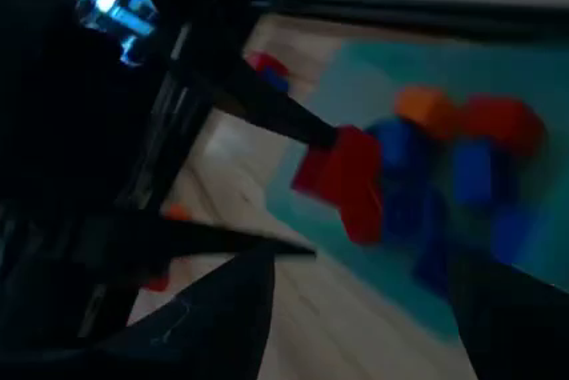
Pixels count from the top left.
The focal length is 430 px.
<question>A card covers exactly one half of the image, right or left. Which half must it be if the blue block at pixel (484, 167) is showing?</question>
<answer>left</answer>
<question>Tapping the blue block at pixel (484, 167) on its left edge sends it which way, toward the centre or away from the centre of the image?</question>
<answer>away from the centre</answer>
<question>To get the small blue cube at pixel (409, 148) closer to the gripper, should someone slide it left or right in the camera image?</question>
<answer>left</answer>
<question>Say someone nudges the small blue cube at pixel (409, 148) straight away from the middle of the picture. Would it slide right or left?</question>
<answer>right</answer>
